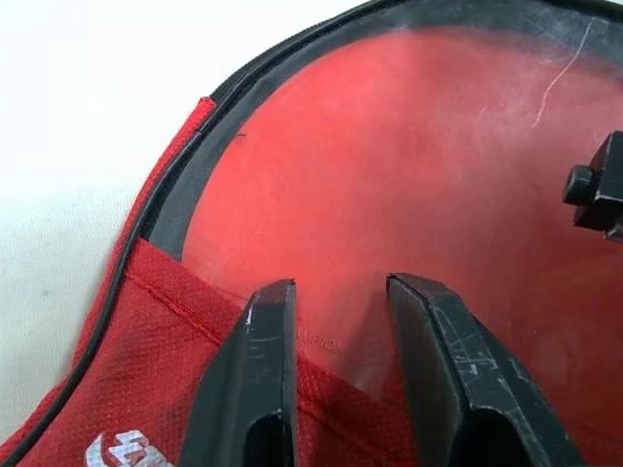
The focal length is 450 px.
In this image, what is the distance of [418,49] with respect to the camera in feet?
0.464

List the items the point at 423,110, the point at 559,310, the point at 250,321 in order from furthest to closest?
the point at 423,110, the point at 559,310, the point at 250,321

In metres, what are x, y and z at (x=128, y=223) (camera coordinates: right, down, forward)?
(-0.049, -0.002, 0.118)

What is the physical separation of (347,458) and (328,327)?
0.094 ft

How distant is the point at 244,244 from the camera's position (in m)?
0.117

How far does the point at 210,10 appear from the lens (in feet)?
0.524

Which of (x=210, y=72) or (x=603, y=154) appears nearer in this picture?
(x=603, y=154)

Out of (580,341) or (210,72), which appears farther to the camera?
(210,72)

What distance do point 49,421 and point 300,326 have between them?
0.195 ft

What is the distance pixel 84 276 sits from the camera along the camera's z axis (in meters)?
0.117

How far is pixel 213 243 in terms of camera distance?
0.116 m

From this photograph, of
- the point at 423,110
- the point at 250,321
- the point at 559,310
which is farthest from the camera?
the point at 423,110

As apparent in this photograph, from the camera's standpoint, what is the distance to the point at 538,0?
5.78 inches

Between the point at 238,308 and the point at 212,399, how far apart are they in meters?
0.039

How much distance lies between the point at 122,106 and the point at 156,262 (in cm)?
6.2

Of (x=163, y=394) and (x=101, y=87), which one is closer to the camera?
(x=163, y=394)

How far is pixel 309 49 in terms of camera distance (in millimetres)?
145

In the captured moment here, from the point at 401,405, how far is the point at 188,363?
4.7cm

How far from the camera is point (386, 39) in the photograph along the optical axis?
0.476 ft

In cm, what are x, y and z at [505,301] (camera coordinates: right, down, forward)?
(4.5, 1.6, 10.4)

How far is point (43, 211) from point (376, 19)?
0.120 metres

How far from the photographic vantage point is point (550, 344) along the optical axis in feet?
0.328

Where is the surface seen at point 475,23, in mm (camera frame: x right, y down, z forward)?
(53, -68, 145)
